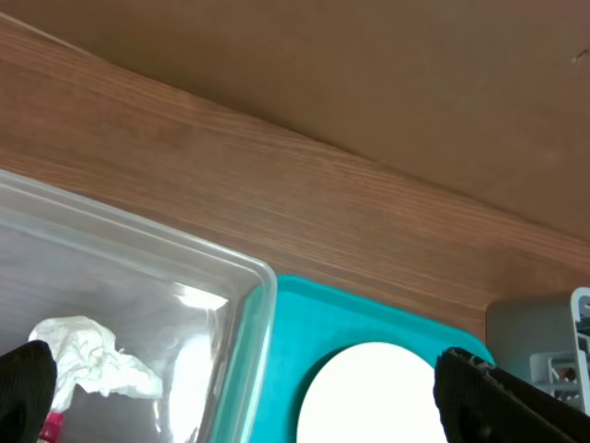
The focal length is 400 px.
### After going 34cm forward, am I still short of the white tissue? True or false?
false

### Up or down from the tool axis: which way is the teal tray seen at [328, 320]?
down

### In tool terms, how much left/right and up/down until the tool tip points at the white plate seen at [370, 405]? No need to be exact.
13cm to the right / 28cm down

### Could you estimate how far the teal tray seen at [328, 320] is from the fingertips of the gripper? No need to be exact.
approximately 35cm

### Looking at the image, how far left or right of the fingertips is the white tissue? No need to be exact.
11cm to the left

